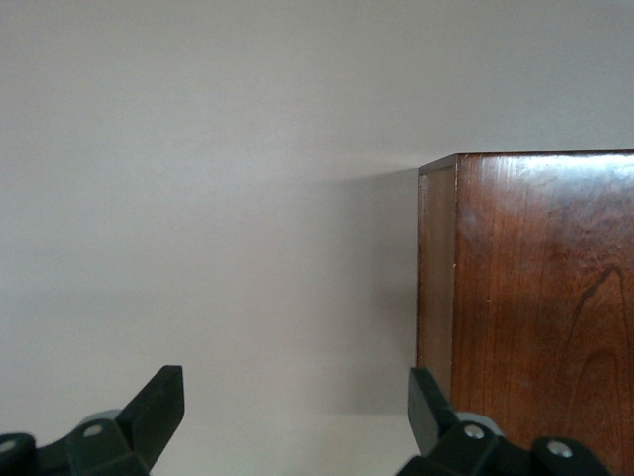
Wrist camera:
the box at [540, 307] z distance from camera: 39.1 centimetres
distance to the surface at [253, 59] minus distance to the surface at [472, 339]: 19.0 centimetres
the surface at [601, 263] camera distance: 38.1 centimetres
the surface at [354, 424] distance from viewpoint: 65.1 centimetres
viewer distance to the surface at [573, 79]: 55.7 centimetres
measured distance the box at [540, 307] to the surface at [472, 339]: 7.6 centimetres
